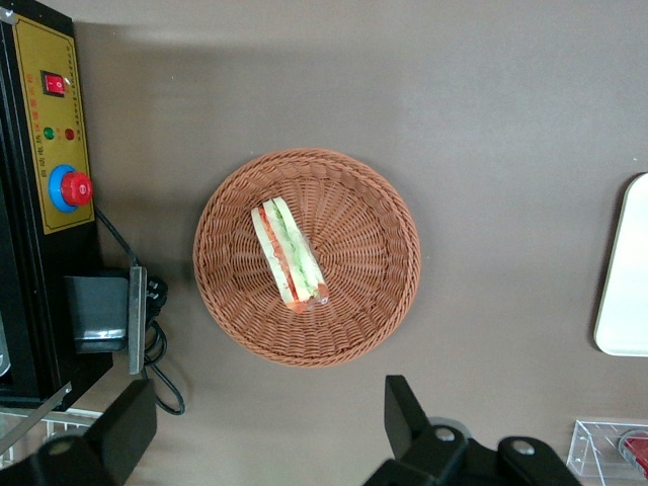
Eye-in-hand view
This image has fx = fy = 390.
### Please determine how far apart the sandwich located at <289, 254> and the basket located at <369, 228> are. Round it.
About 13 centimeters apart.

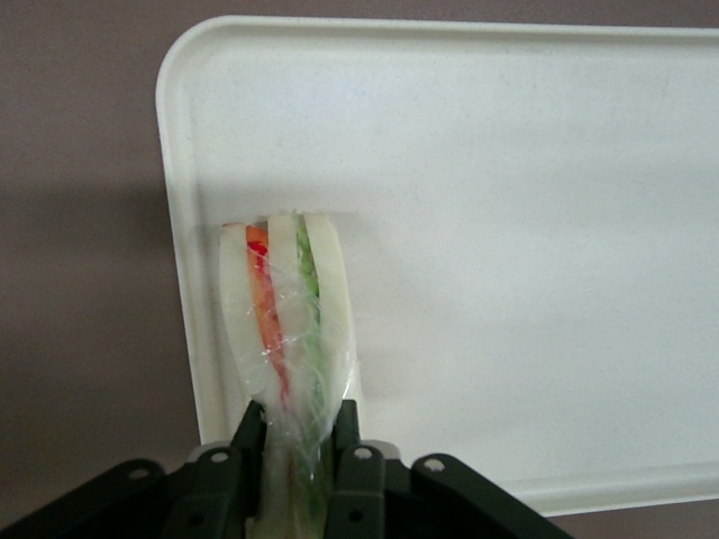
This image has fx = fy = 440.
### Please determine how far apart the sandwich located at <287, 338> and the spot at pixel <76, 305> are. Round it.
About 13 centimeters apart.

